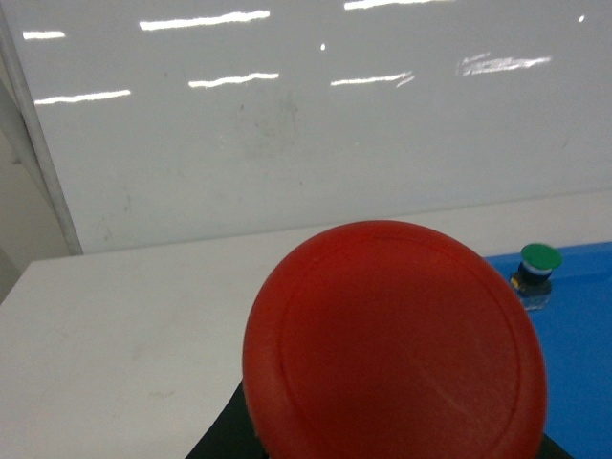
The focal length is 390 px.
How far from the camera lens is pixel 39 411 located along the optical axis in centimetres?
39.7

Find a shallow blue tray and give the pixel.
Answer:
(582, 324)

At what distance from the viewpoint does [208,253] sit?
22.36 inches

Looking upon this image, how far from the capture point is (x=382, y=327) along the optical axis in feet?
0.225

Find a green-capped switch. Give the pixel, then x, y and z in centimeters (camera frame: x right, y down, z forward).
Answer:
(538, 262), at (22.9, 2.2, 39.7)

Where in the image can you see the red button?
(397,345)

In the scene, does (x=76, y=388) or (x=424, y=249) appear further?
(x=76, y=388)

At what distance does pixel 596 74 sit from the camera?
0.569 m

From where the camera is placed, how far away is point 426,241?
0.237 ft

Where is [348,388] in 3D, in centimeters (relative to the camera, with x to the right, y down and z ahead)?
(0.5, 2.5, 6.5)

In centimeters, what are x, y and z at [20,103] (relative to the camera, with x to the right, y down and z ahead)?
(-39.8, -18.5, 51.5)

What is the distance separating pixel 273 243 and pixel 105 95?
309 mm

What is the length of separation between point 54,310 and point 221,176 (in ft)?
0.936

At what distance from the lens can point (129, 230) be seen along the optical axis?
59.9 cm

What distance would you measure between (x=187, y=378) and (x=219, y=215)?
10.47 inches

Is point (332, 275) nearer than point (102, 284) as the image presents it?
Yes

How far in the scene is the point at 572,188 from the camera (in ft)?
2.082

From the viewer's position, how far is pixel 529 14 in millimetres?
531

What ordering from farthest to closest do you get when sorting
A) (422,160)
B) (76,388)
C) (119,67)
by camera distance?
(422,160), (119,67), (76,388)

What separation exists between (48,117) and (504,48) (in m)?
0.645
